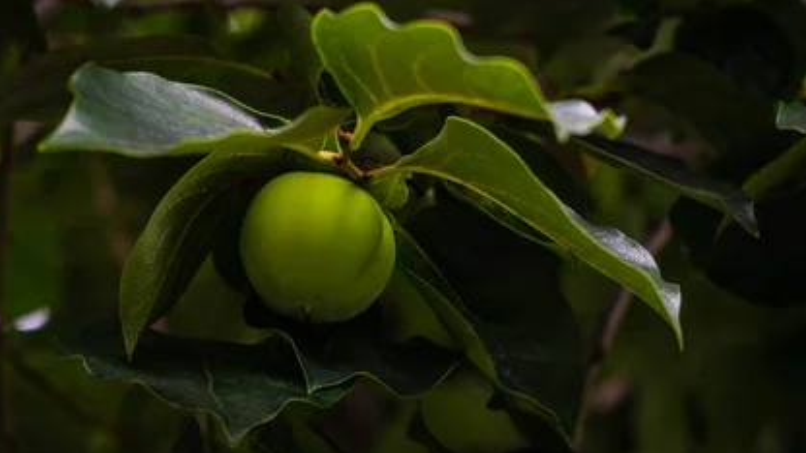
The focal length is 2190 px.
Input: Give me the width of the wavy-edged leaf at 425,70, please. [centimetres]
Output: The wavy-edged leaf at 425,70 measures 4.5 centimetres across.
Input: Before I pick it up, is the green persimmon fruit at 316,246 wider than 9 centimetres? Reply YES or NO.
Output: NO
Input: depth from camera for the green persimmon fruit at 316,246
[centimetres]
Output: From where the picture was taken, the green persimmon fruit at 316,246 is about 71.5 centimetres away.
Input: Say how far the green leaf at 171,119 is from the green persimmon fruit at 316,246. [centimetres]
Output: The direct distance between the green leaf at 171,119 and the green persimmon fruit at 316,246 works out to 8.3 centimetres.
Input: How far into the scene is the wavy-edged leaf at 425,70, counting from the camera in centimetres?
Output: In this image, the depth of the wavy-edged leaf at 425,70 is roughly 67.0 centimetres.
